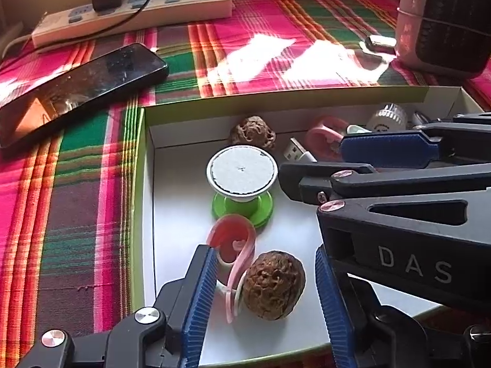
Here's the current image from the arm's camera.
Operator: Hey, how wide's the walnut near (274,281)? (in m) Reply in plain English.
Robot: The width of the walnut near (274,281) is 0.024 meters.
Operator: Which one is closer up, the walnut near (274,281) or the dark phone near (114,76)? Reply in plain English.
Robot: Looking at the walnut near (274,281) and the dark phone near (114,76), the camera sits closer to the walnut.
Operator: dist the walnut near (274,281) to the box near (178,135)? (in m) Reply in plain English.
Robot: Going straight from the walnut near (274,281) to the box near (178,135) covers 0.117 meters.
